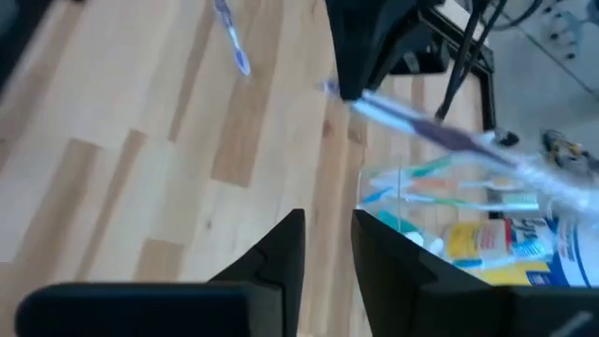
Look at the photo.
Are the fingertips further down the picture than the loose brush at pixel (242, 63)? Yes
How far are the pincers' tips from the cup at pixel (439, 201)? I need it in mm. 315
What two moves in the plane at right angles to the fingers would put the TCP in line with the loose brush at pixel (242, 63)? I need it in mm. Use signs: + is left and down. [82, -47]
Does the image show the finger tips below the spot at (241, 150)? Yes
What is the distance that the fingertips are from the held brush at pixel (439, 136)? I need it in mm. 94
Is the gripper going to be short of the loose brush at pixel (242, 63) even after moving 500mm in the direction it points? No
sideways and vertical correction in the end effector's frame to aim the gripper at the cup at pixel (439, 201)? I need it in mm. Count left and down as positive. [-164, 115]
